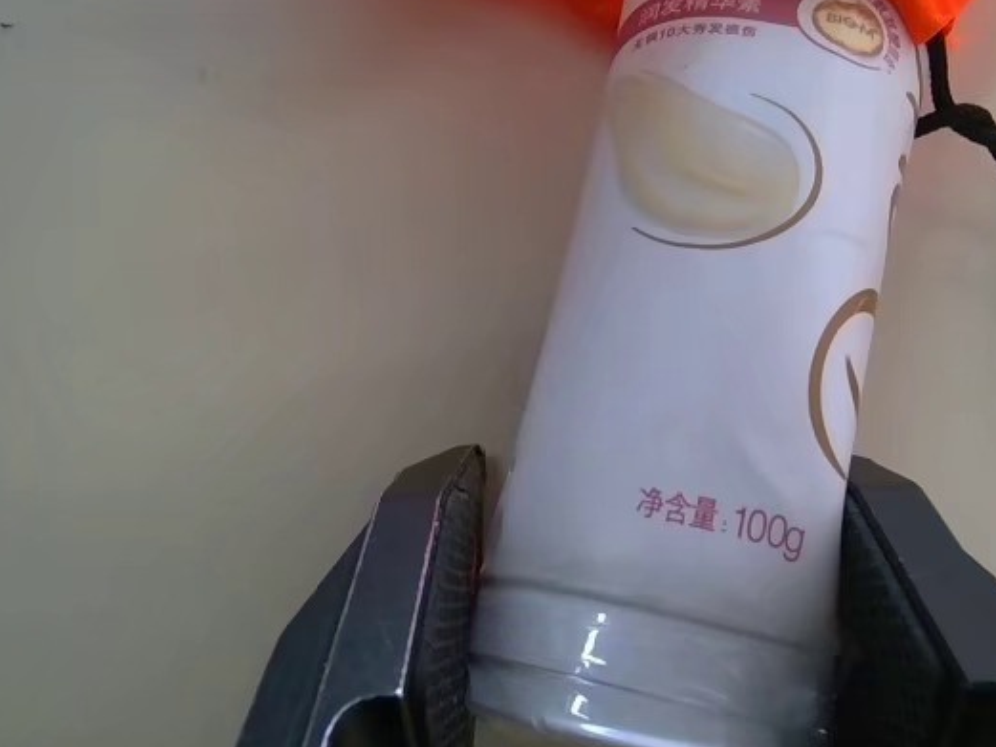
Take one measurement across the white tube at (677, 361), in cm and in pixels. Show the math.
Physical size ≈ 3.6 cm
Edges: (544, 344), (859, 385)
Size in pixels = √((859 − 544)² + (385 − 344)²) = 318 px
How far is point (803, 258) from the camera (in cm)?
8.3
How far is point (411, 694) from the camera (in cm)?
6.0
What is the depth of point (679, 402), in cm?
7.8
